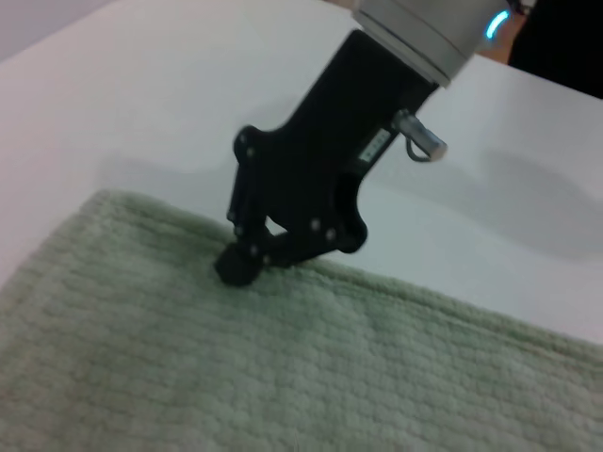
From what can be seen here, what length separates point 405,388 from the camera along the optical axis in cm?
28.7

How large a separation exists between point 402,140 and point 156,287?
0.27 meters

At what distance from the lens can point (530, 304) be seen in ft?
1.21

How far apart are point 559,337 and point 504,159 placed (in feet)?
0.71

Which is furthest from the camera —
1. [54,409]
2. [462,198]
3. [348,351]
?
[462,198]

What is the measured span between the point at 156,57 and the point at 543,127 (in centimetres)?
37.3

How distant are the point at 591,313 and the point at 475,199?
0.388 ft

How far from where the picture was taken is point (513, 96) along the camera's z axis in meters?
0.61

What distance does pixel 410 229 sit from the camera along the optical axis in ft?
1.31

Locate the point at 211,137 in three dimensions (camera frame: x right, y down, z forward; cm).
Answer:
(-6.3, -6.9, 43.4)

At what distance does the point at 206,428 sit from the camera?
0.812 feet

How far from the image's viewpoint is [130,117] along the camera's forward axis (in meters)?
0.43

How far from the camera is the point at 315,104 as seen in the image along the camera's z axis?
0.27 metres

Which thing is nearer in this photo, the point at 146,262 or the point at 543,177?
the point at 146,262

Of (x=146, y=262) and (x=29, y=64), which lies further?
(x=29, y=64)

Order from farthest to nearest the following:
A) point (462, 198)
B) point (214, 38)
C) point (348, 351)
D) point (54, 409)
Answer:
1. point (214, 38)
2. point (462, 198)
3. point (348, 351)
4. point (54, 409)

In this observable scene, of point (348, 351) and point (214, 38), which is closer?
point (348, 351)

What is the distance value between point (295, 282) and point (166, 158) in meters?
0.14

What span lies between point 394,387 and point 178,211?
6.14 inches

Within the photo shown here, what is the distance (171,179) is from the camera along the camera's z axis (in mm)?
384

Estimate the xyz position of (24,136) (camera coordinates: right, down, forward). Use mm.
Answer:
(-181, -62, 387)

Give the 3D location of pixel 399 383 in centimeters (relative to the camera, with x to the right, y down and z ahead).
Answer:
(5.2, 7.8, 28.8)

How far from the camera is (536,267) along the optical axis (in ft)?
1.30
